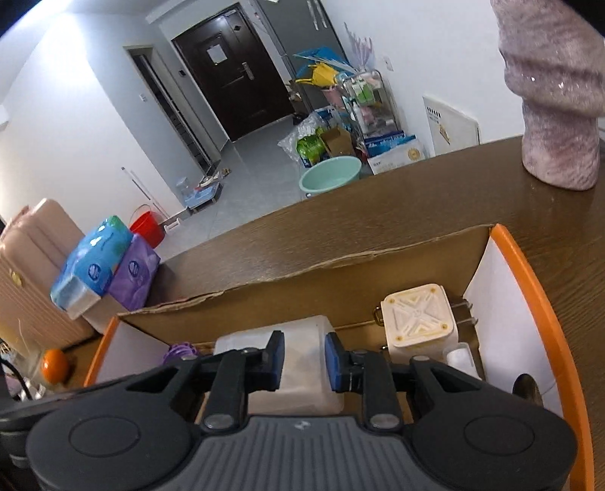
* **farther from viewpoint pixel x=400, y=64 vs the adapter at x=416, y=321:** pixel x=400, y=64
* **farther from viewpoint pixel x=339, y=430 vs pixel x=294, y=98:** pixel x=294, y=98
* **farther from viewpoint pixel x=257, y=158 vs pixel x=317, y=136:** pixel x=257, y=158
